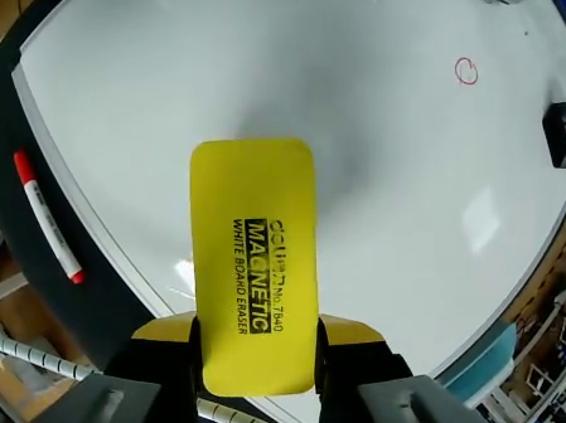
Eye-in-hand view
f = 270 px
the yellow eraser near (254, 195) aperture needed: 41 millimetres.
